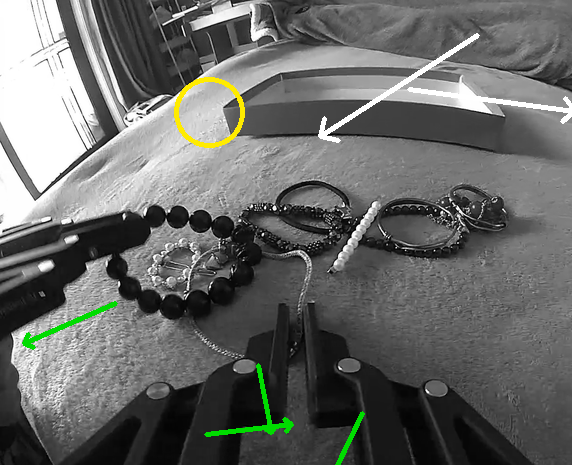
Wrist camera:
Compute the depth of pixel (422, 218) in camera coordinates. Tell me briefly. It's 15.9 cm away.
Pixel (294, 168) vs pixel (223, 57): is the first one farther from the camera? Nope.
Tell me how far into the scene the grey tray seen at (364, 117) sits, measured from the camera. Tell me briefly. It's 23.1 cm away.
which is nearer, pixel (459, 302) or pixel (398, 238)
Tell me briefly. Pixel (459, 302) sits closer.
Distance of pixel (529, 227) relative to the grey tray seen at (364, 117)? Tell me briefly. About 16.8 cm.
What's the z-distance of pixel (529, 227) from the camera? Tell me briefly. Estimated at 13.2 cm.
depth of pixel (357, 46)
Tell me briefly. Pixel (357, 46) sits about 79.0 cm away.
